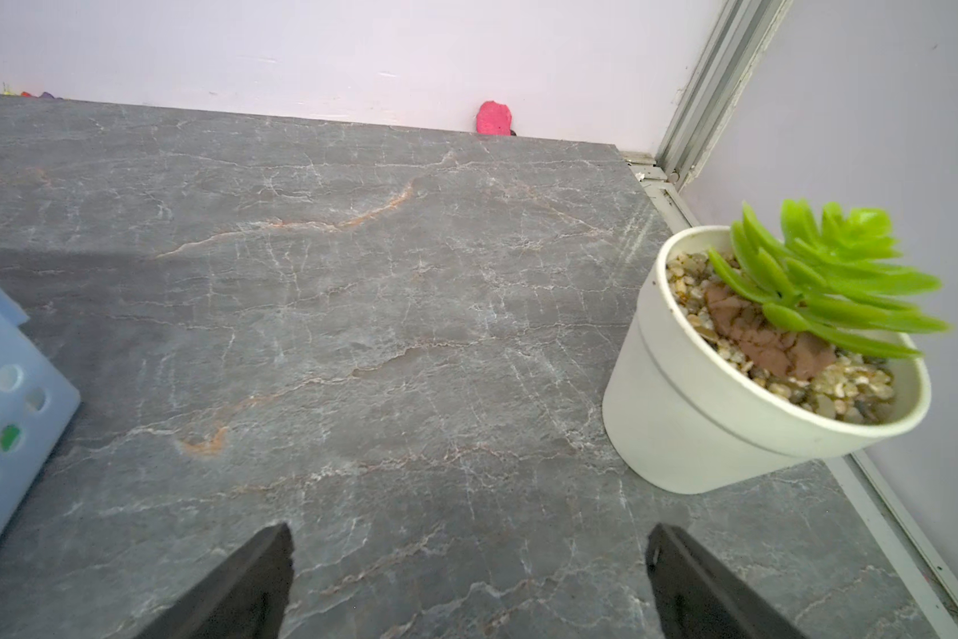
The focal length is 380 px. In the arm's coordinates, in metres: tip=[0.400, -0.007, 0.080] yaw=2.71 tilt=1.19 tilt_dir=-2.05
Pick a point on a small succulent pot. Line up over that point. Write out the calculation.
Small succulent pot: pixel (747, 393)
Spot straight below the gripper: (447, 605)
Error right in the image ≈ 0.085 m
Error up in the image ≈ 0.042 m
Image right, in the arm's axes = (cos(yaw), sin(yaw)) = (cos(2.71), sin(2.71)) = (-0.908, 0.418)
Image up, in the arm's axes = (-sin(yaw), cos(yaw)) = (-0.418, -0.908)
Move = error right × image right + error up × image up = 0.085 × (-0.908, 0.418) + 0.042 × (-0.418, -0.908) = (-0.095, -0.003) m
Goal = tip + move = (0.400, -0.007) + (-0.095, -0.003) = (0.305, -0.010) m
Length of the move = √((-0.095)² + (-0.003)²) = 0.095 m
Lined up to begin with (within 0.02 m)? 0.095 ≥ 0.02, so no
